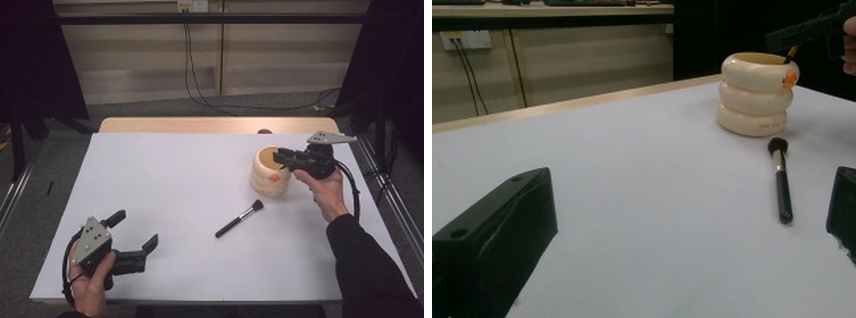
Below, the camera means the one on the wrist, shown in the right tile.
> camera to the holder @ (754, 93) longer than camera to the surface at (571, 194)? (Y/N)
Y
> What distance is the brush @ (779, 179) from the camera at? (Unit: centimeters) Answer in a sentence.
It's roughly 28.9 centimetres from the lens.
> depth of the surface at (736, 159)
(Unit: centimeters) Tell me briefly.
34.3 centimetres, roughly.
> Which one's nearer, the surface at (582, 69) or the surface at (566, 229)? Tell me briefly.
The surface at (566, 229), by the look of it.
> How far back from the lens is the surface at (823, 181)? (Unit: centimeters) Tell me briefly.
Maybe 30.3 centimetres.
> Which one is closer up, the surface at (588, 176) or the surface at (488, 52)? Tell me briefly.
Going with the surface at (588, 176).
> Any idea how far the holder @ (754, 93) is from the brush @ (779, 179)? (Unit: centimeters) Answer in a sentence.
It comes to 13.0 centimetres.
